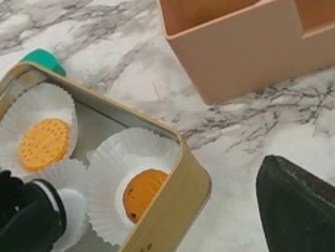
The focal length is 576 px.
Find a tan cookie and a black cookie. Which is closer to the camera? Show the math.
Tan cookie: pixel (44, 142), depth ≈ 46.3 cm
Black cookie: pixel (50, 211), depth ≈ 37.8 cm
Depths: 37.8 < 46.3
Closer: black cookie
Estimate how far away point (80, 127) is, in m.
0.46
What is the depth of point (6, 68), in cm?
56.0
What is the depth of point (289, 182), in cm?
12.4
